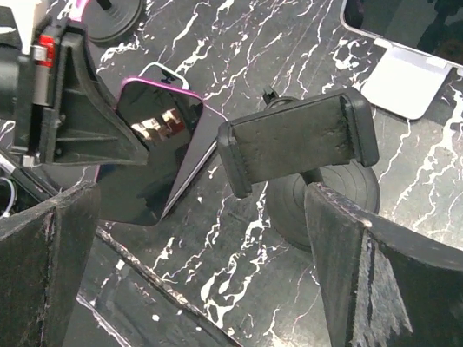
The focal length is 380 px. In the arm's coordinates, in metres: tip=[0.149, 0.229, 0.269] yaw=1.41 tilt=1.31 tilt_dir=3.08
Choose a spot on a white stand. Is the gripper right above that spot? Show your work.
White stand: pixel (407, 77)
Going straight down, the gripper lands at: (305, 261)
Gap right in the image ≈ 0.126 m
Gap up in the image ≈ 0.177 m
Image right, in the arm's axes = (cos(yaw), sin(yaw)) = (cos(1.41), sin(1.41)) = (0.160, 0.987)
Image up, in the arm's axes = (-sin(yaw), cos(yaw)) = (-0.987, 0.160)
Move = gap right × image right + gap up × image up = 0.126 × (0.160, 0.987) + 0.177 × (-0.987, 0.160) = (-0.155, 0.153) m
Target = tip + move = (0.149, 0.229) + (-0.155, 0.153) = (-0.006, 0.382) m
Length of the move = √((-0.155)² + 0.153²) = 0.218 m
Lined up (within 0.02 m)? 0.218 ≥ 0.02, so no
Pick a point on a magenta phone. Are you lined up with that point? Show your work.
Magenta phone: pixel (164, 112)
Going straight down, the gripper lands at: (305, 261)
Gap right in the image ≈ -0.081 m
Gap up in the image ≈ 0.108 m
Image right, in the arm's axes = (cos(yaw), sin(yaw)) = (cos(1.41), sin(1.41)) = (0.160, 0.987)
Image up, in the arm's axes = (-sin(yaw), cos(yaw)) = (-0.987, 0.160)
Move = gap right × image right + gap up × image up = -0.081 × (0.160, 0.987) + 0.108 × (-0.987, 0.160) = (-0.120, -0.063) m
Target = tip + move = (0.149, 0.229) + (-0.120, -0.063) = (0.029, 0.166) m
Length of the move = √((-0.120)² + (-0.063)²) = 0.136 m
Lined up (within 0.02 m)? 0.136 ≥ 0.02, so no
